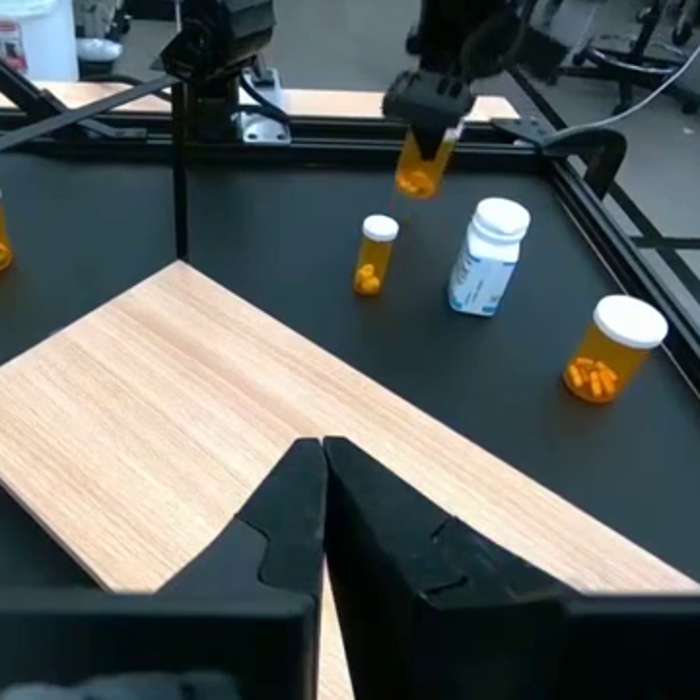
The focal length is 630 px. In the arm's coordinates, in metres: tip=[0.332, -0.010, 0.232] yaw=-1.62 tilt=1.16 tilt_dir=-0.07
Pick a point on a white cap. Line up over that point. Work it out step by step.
White cap: pixel (629, 319)
Where the gripper would land: below the picture
Gap right in the picture ≈ 0.241 m
Gap up in the picture ≈ 0.248 m
Picture right, in the arm's axes = (cos(yaw), sin(yaw)) = (cos(-1.62), sin(-1.62)) = (-0.049, -0.999)
Picture up, in the arm's axes = (-sin(yaw), cos(yaw)) = (0.999, -0.049)
Move = gap right × picture right + gap up × picture up = 0.241 × (-0.049, -0.999) + 0.248 × (0.999, -0.049) = (0.236, -0.253) m
Goal = tip + move = (0.332, -0.010) + (0.236, -0.253) = (0.568, -0.263) m
Length of the move = √(0.236² + (-0.253)²) = 0.346 m
Lined up before the move (within 0.02 m)? 0.346 ≥ 0.02, so no
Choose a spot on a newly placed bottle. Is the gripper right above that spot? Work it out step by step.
Newly placed bottle: pixel (485, 263)
Where the gripper would land: below the picture
Gap right in the picture ≈ 0.166 m
Gap up in the picture ≈ 0.323 m
Picture right, in the arm's axes = (cos(yaw), sin(yaw)) = (cos(-1.62), sin(-1.62)) = (-0.049, -0.999)
Picture up, in the arm's axes = (-sin(yaw), cos(yaw)) = (0.999, -0.049)
Move = gap right × picture right + gap up × picture up = 0.166 × (-0.049, -0.999) + 0.323 × (0.999, -0.049) = (0.315, -0.182) m
Goal = tip + move = (0.332, -0.010) + (0.315, -0.182) = (0.647, -0.192) m
Length of the move = √(0.315² + (-0.182)²) = 0.364 m
Lined up (within 0.02 m)? 0.364 ≥ 0.02, so no
